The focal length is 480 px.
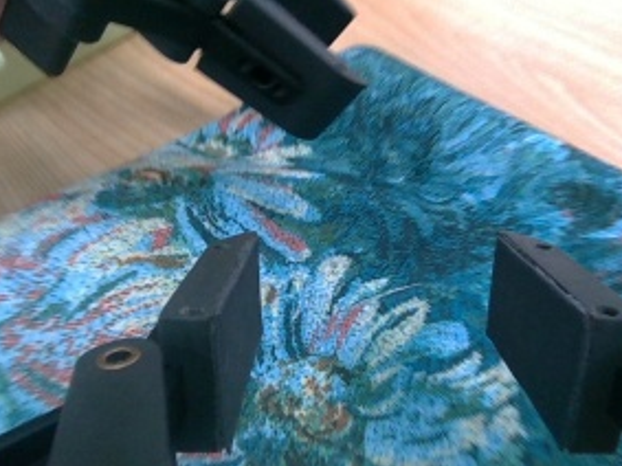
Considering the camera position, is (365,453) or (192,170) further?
(192,170)

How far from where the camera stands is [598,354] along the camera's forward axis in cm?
6.6

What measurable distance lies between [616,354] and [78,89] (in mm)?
256

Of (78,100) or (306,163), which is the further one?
(78,100)

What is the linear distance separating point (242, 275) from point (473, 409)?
7.3 cm

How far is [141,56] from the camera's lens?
0.258 m

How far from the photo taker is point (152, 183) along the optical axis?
0.155m

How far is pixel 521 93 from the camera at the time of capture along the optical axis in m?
0.224

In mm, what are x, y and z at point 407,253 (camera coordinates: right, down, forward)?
(33, 7, 162)

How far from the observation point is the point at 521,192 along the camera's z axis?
0.537 ft

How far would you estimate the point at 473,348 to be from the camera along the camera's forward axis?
129mm

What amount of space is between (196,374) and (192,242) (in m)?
0.073

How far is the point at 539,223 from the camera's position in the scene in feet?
0.523

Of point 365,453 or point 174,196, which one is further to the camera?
point 174,196

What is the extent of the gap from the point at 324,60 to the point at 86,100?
0.167 metres

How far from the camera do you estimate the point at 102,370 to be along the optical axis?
0.204ft

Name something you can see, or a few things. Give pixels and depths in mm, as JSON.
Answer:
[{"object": "cloth", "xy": [365, 308], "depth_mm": 147}]

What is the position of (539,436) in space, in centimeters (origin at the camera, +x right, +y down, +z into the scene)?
(5.4, 4.8, 10.8)
